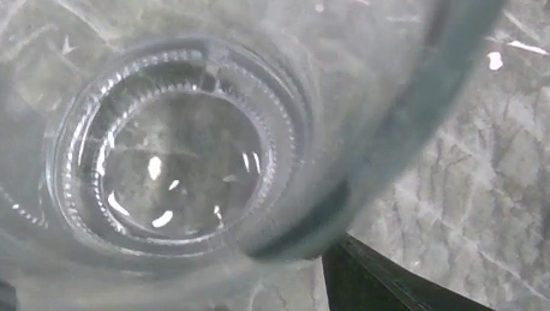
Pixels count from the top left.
Estimate how far the point at <42, 31> lies from the point at <468, 291> in the physical scene. [centimeters] Use a full sentence.
The distance of the point at <468, 291> from the point at <42, 31> is about 19.5 cm.
Estimate how far the point at <52, 9> lies from the point at <219, 17> in the physical scene. [centimeters] Use a full sentence.
The distance of the point at <219, 17> from the point at <52, 9> is about 6.0 cm.
Estimate how far the point at <299, 229> lies from the point at <374, 178> in the physical scene. [centimeters] Use a full sentence.
The distance of the point at <374, 178> from the point at <299, 229> is about 3.6 cm.
